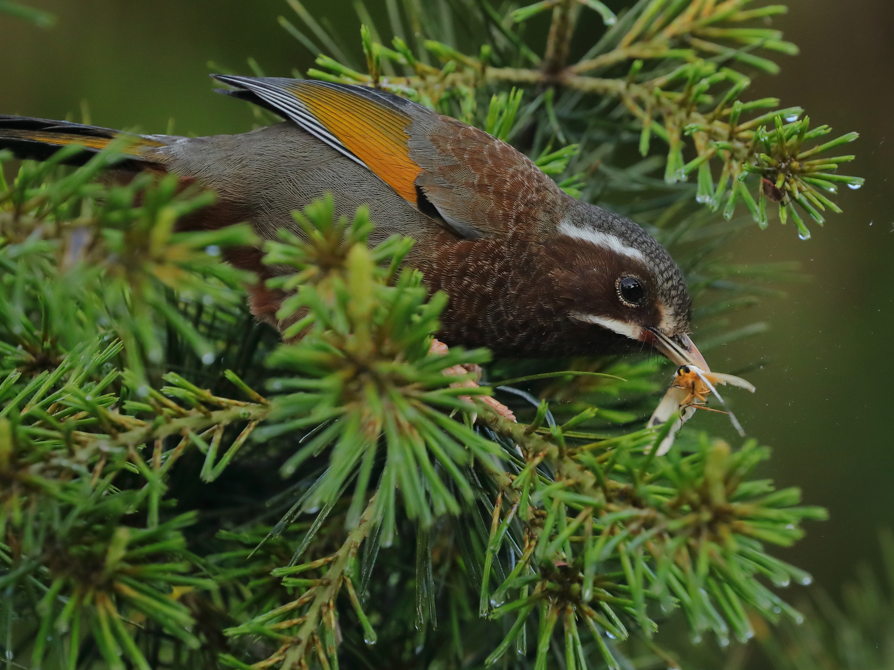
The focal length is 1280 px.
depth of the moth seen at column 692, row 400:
35.2 cm
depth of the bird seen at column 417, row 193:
43.4 cm
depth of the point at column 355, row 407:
26.1 cm
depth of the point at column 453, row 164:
42.9 cm
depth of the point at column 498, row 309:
40.8 cm
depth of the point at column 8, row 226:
25.6 cm
